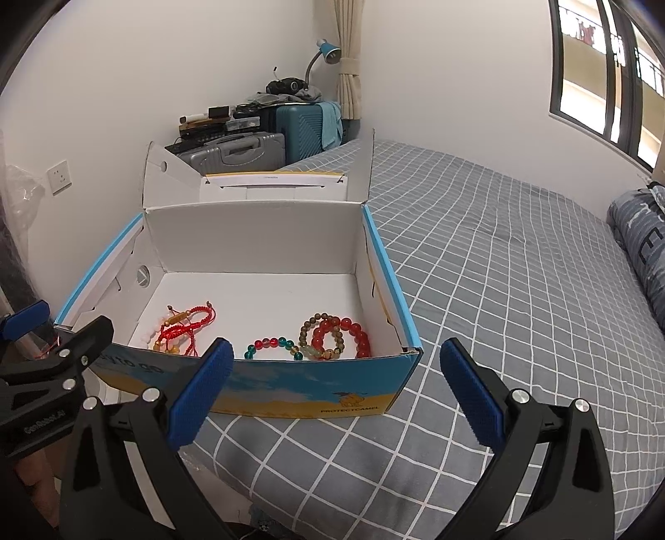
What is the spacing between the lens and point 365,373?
0.165 metres

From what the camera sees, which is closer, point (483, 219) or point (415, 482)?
point (415, 482)

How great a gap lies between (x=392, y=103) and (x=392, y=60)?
0.807ft

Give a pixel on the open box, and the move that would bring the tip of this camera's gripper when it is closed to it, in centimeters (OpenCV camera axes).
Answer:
(291, 386), offset (-3.6, 4.8, 4.1)

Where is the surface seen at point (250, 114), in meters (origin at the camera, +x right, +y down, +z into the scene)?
(-0.369, -0.645, 0.867)

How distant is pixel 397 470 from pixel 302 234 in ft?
1.011

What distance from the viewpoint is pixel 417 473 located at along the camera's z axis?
0.562 ft

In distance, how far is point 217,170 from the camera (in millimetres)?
725

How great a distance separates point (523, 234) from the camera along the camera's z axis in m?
0.618

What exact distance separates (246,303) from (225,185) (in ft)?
1.084

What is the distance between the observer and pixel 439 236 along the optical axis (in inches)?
21.63

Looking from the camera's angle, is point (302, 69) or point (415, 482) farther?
point (302, 69)

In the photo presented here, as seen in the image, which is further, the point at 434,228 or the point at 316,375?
the point at 434,228

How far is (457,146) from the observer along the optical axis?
1033mm

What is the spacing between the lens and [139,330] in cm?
27.0

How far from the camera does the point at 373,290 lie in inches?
10.83

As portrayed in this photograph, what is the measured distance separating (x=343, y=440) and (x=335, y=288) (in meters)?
0.218

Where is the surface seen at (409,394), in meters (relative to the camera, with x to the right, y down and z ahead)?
(0.073, 0.132, 0.243)
